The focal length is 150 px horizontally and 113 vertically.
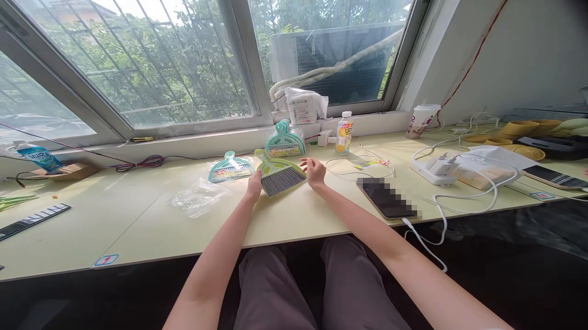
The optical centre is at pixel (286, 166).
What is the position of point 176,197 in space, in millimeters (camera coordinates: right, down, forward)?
(-351, 134, 468)

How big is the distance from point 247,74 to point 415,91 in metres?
0.788

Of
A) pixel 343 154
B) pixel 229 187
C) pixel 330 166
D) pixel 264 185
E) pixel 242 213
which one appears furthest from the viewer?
pixel 343 154

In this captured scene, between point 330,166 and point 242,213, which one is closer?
point 242,213

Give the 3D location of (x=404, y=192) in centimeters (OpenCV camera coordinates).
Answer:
(33.8, 10.1, 41.7)

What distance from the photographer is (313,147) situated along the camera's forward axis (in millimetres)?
746

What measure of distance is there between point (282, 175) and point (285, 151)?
9.14 inches

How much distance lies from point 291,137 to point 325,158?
0.184 metres

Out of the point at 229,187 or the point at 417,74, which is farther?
the point at 417,74

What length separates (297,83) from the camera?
76.4cm

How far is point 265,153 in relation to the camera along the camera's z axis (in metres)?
0.497

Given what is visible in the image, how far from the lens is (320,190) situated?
0.374 m

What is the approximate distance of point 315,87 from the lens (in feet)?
2.619

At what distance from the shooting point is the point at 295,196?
421mm

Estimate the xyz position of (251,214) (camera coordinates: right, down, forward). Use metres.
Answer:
(-0.084, 0.159, 0.359)

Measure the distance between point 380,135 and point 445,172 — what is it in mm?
509

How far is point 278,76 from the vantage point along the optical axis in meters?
0.807

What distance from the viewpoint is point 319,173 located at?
401 mm

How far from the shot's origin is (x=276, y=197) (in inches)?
16.24

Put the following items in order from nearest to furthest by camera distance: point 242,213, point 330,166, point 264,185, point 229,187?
1. point 242,213
2. point 264,185
3. point 229,187
4. point 330,166

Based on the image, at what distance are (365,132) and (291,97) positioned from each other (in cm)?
48.1

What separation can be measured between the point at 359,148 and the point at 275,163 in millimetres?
431

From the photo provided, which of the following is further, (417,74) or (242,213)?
(417,74)
